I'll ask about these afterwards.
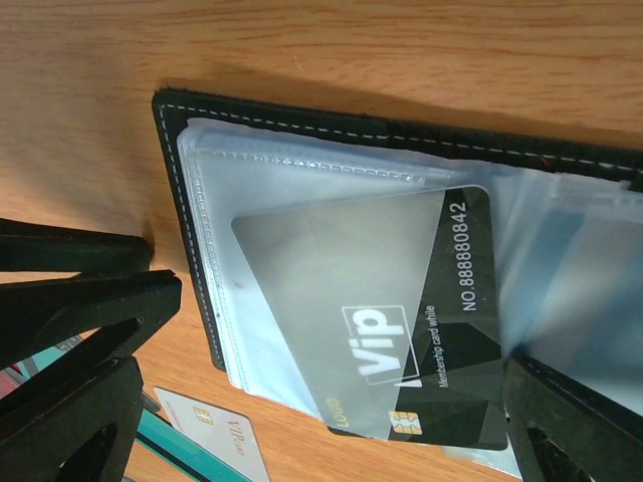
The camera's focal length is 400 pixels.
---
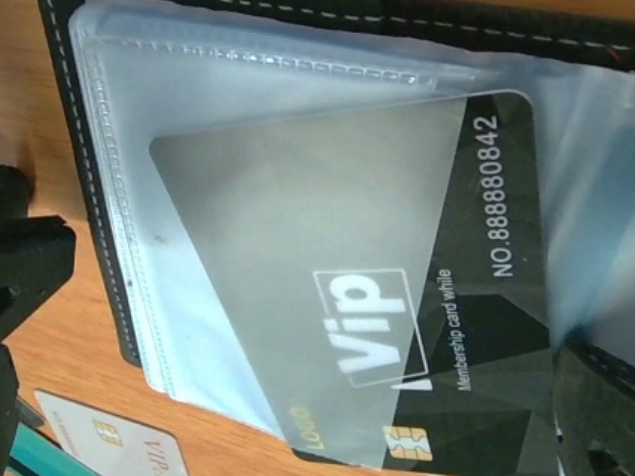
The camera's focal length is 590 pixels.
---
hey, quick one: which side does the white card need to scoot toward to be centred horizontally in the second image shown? right
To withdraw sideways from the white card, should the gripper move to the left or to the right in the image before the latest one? right
